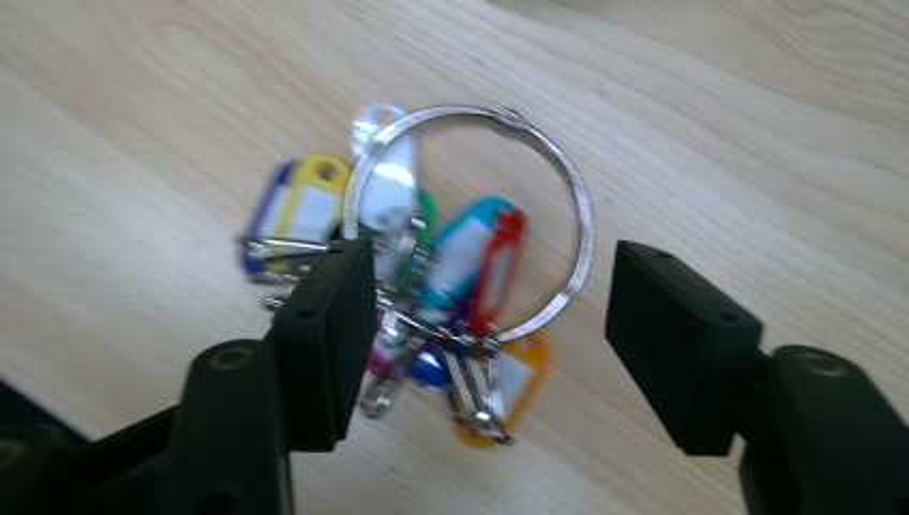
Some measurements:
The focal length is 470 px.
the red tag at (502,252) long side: 45 mm.
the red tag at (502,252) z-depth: 156 mm.
